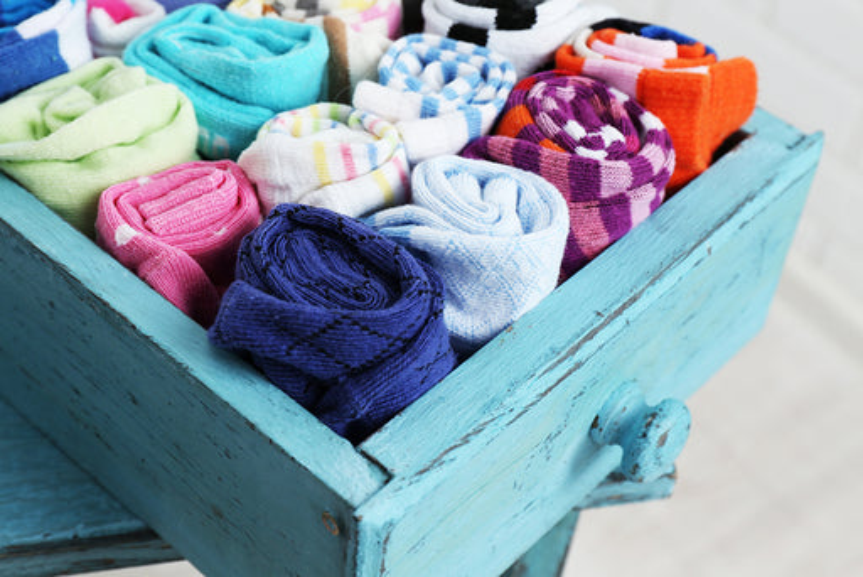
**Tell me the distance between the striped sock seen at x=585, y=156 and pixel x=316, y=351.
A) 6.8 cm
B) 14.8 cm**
B

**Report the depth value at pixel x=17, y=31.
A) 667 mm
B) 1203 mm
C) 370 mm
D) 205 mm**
A

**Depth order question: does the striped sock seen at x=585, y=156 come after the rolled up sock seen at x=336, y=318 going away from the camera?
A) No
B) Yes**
B

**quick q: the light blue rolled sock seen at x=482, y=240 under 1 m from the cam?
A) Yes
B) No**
A

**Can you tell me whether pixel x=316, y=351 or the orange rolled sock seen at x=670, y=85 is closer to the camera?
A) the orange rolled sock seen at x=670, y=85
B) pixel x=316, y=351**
B

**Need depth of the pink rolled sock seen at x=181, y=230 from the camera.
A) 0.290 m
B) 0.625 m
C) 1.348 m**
B

